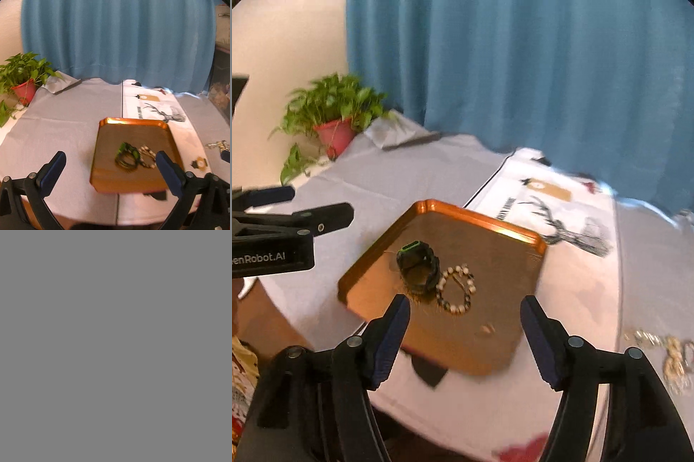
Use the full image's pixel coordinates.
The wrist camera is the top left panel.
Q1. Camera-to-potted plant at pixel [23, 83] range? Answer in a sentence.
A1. The camera is 15.8 in from the potted plant at pixel [23, 83].

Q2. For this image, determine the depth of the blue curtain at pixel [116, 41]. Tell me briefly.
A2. Roughly 18.8 in from the viewpoint.

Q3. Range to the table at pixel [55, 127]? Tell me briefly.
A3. I'd say 14.4 in.

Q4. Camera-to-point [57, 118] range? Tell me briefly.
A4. I'd say 16.0 in.

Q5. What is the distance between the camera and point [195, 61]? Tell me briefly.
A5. It's roughly 18.7 in from the lens.

